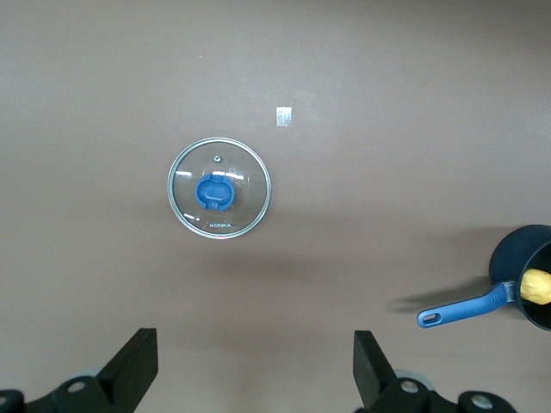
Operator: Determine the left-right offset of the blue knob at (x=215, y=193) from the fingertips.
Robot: Left: 86 mm.
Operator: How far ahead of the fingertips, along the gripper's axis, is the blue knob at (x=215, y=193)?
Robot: 356 mm.
